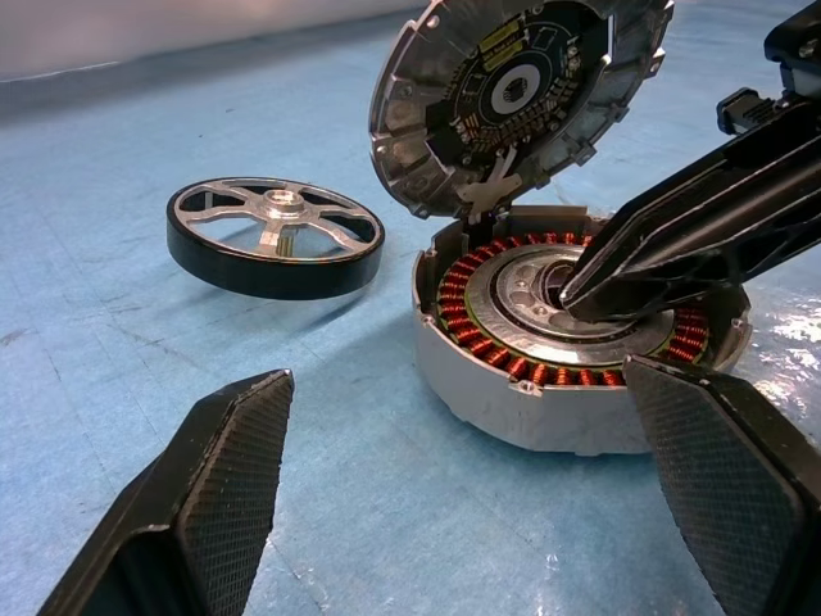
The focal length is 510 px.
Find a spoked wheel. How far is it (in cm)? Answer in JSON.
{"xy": [280, 263], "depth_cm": 17.2}
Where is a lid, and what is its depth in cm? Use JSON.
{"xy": [497, 93], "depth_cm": 13.8}
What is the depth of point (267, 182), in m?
0.22
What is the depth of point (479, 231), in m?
0.17
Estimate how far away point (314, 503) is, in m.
0.13
